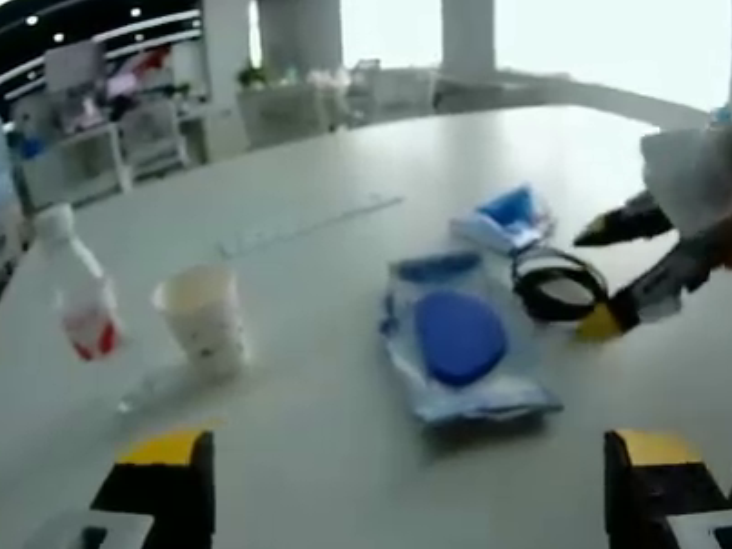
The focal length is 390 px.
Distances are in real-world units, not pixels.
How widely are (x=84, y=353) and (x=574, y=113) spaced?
188.4 cm

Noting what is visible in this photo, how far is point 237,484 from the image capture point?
0.221m

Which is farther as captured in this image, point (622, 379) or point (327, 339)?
point (327, 339)

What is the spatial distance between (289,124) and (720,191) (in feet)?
6.489

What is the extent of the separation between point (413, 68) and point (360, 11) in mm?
1759

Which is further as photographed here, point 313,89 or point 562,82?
point 562,82

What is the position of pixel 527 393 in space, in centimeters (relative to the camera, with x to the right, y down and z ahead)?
(11.4, 8.6, 24.9)

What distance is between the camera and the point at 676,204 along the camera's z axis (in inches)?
6.68

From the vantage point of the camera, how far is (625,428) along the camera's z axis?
21.7 centimetres

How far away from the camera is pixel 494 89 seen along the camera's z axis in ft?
7.303

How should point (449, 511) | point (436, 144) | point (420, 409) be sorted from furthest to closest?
point (436, 144), point (420, 409), point (449, 511)

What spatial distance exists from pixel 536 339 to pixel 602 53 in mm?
2351

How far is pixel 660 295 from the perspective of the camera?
211 millimetres

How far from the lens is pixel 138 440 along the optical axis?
0.249 meters

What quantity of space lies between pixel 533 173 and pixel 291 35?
542.4cm

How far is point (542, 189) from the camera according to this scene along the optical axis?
627mm

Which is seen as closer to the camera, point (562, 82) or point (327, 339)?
point (327, 339)

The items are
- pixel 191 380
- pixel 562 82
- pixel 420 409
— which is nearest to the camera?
pixel 420 409

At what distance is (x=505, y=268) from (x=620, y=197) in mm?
371

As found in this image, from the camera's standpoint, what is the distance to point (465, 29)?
254.2 centimetres

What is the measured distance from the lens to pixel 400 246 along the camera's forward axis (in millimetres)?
479

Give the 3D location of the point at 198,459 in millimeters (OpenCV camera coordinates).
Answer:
(-47, 50, 90)

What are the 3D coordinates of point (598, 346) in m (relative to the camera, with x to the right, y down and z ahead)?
(0.204, 0.065, 0.293)
